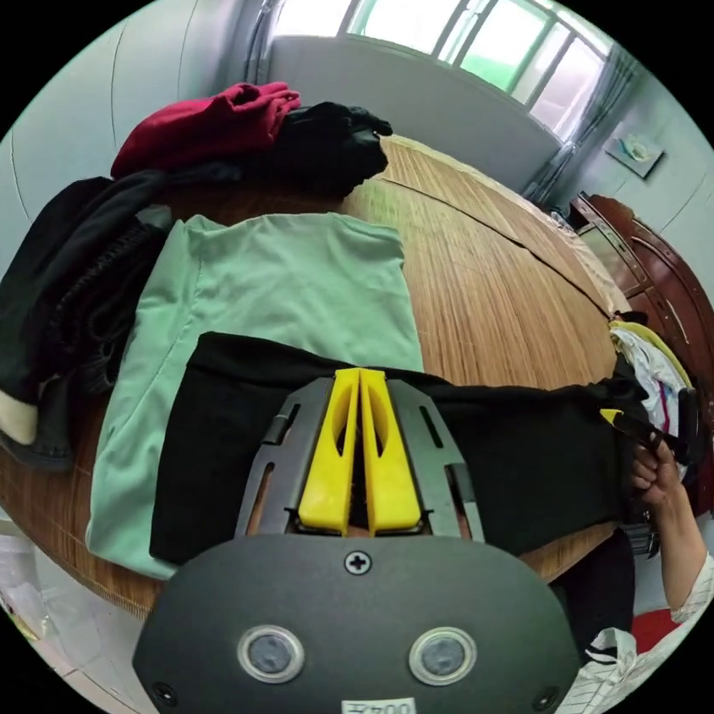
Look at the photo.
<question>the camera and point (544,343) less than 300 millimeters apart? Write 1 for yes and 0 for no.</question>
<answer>0</answer>
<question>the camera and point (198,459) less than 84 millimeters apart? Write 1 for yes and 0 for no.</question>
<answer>0</answer>
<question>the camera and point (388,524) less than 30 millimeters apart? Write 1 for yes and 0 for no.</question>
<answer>0</answer>
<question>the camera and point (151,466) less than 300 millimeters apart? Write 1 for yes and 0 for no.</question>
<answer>1</answer>
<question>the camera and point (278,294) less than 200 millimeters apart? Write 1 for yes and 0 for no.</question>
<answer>0</answer>
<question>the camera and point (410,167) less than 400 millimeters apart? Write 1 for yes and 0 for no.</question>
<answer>0</answer>
